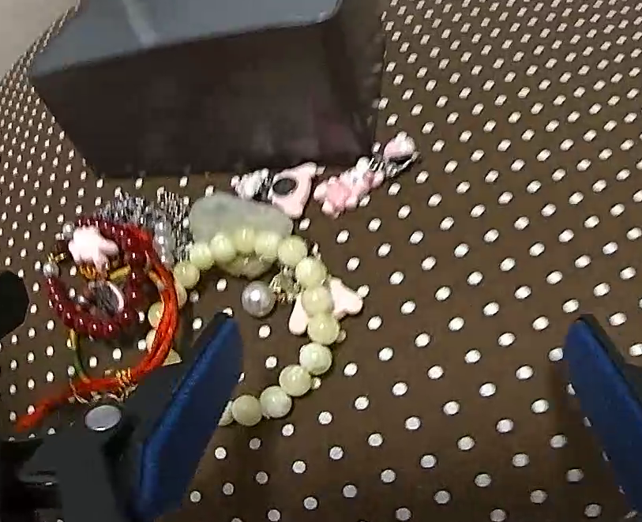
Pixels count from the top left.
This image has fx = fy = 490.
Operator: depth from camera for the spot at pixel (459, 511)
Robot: 11.9 centimeters.
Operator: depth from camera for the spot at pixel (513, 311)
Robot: 14.6 centimeters.
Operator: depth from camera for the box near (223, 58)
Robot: 15.5 centimeters.
